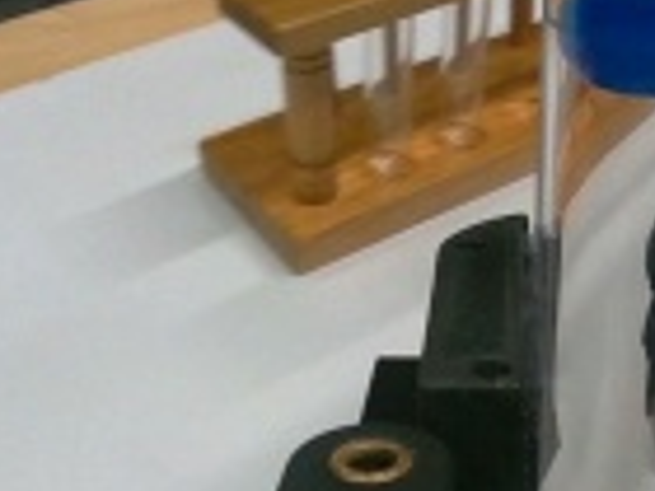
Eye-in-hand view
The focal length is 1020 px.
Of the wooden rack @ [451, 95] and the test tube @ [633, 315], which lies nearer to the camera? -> Should be the test tube.
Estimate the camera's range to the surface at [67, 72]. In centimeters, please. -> About 43.4 centimeters.
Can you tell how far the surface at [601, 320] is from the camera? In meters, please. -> That's 0.073 meters.
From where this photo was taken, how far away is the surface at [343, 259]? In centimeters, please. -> Looks like 33.2 centimeters.
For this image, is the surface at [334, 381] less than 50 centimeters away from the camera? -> yes
